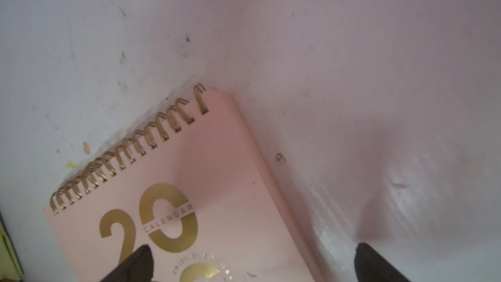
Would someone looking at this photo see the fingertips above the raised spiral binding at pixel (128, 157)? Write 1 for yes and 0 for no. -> 0
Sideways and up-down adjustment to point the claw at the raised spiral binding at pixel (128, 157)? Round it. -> 3 inches to the left / 1 inch up
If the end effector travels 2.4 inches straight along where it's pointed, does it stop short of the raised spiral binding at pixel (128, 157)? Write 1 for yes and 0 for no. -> 0
